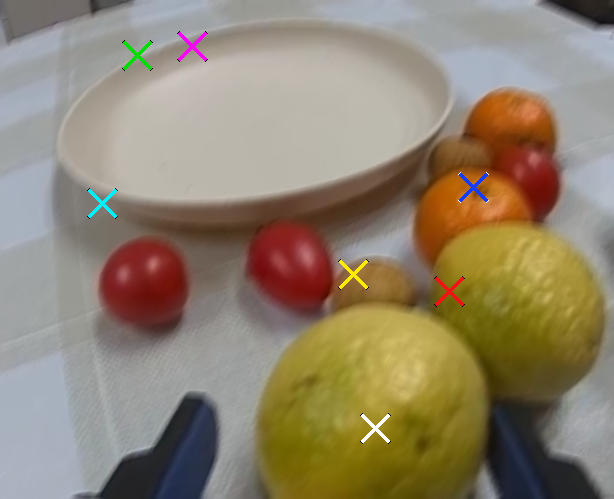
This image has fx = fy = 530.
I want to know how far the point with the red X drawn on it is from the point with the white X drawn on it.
6 cm
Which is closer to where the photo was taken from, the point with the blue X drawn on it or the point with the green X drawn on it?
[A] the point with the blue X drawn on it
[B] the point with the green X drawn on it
[A]
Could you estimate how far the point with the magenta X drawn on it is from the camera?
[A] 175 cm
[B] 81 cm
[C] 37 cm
[C]
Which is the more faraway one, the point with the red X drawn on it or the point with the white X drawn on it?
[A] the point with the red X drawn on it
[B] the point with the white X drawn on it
[A]
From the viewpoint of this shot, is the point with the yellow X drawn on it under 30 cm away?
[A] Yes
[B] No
[A]
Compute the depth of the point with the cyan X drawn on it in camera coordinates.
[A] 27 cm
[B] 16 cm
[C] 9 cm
[A]
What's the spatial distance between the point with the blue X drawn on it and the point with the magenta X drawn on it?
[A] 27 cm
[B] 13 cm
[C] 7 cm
[A]
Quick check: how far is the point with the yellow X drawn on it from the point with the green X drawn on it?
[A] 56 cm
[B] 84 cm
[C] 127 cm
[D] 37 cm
[D]
